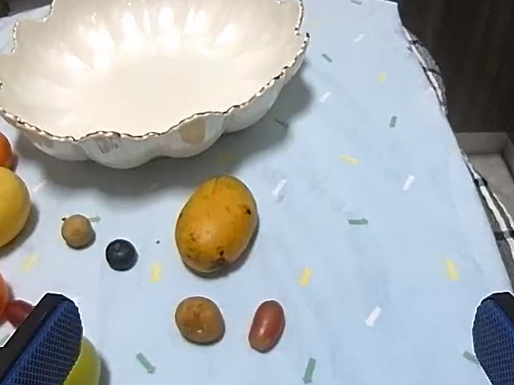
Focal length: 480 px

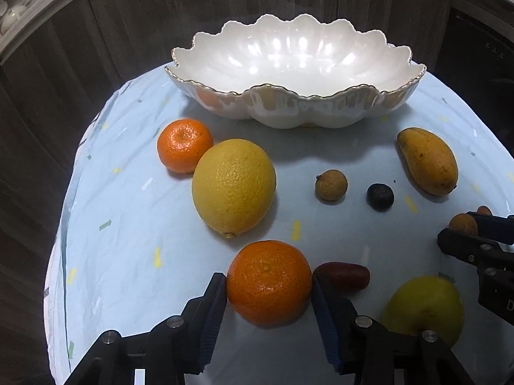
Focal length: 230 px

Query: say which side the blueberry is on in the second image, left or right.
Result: Right.
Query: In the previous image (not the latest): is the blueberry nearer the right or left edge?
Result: Left.
